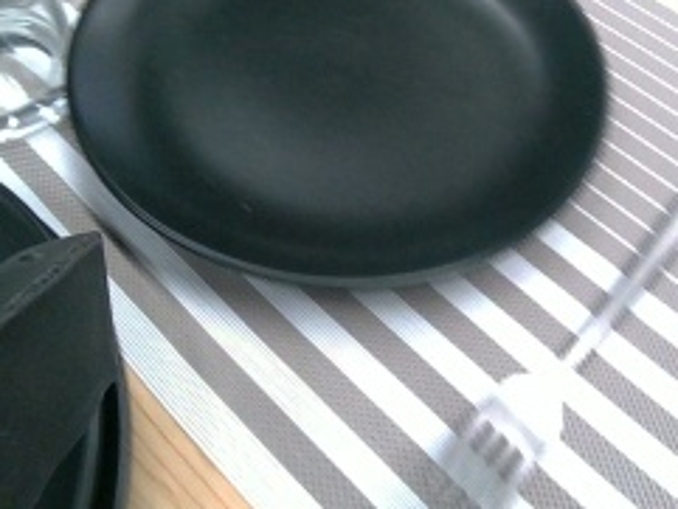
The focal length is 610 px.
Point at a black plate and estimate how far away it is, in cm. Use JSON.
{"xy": [339, 74], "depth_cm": 26.0}
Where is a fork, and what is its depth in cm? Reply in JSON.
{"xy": [513, 431], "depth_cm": 19.7}
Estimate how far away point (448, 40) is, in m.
0.273
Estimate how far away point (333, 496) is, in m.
0.184
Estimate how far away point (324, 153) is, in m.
0.239
